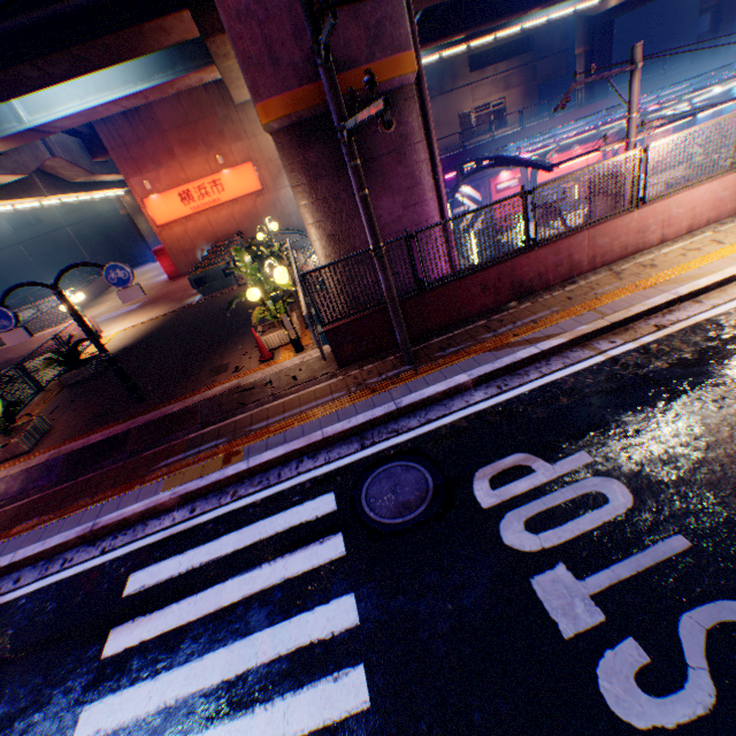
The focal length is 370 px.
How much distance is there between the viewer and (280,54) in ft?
21.8

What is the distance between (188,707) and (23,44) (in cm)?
1376

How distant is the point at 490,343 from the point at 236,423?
17.6 ft

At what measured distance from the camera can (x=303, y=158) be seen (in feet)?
24.7

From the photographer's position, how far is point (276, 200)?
2306 cm

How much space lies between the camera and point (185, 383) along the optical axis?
31.3 ft

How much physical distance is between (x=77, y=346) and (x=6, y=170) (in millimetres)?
9604

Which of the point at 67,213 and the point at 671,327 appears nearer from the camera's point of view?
the point at 671,327

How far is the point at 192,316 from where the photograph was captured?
14.9m

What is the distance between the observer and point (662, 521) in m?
3.87

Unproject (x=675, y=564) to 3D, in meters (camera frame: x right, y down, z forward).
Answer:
(2.95, 1.88, 3.53)

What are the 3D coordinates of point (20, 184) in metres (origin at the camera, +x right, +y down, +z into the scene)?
(-16.72, -8.82, 17.69)

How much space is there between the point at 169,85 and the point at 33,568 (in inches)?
644

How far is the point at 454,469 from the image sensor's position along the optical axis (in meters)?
5.22

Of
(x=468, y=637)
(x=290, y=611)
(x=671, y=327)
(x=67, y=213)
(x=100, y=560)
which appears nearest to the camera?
(x=468, y=637)

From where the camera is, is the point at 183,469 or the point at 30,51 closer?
the point at 183,469

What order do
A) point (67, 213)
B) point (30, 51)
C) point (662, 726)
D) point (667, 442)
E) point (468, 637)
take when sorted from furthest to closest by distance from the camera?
point (67, 213) > point (30, 51) > point (667, 442) > point (468, 637) > point (662, 726)

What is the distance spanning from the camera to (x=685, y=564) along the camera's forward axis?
3504 mm

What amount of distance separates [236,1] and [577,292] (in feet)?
27.2

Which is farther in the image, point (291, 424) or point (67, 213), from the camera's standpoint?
point (67, 213)

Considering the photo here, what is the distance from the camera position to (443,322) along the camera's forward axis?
26.6ft

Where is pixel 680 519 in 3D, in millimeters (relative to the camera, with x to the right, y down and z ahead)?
(3258, 1578, 3840)

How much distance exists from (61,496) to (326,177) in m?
8.33
